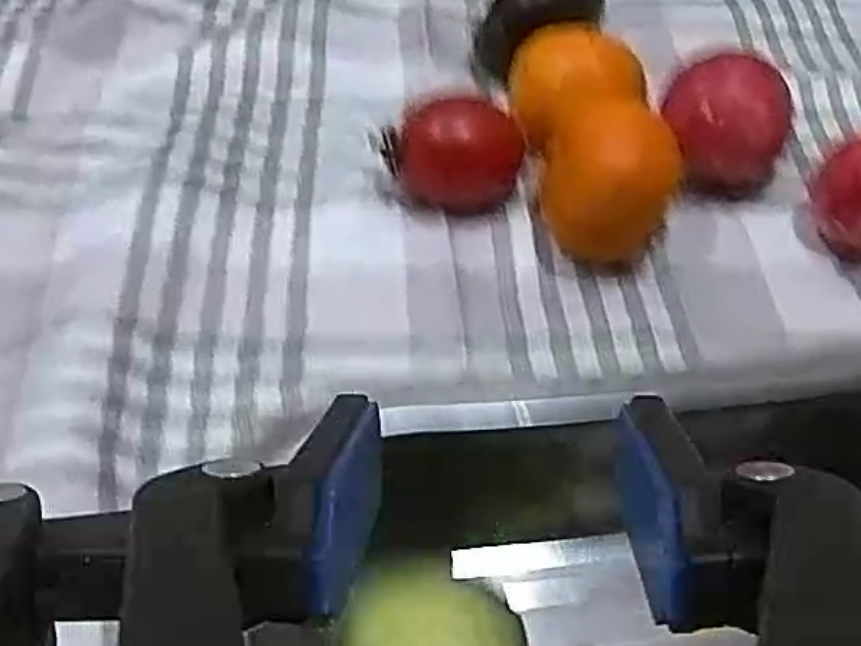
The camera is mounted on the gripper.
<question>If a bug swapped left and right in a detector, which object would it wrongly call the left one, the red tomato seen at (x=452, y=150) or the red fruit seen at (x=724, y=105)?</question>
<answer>the red fruit</answer>
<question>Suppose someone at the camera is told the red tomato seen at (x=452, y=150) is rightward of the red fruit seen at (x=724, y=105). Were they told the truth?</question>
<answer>no</answer>
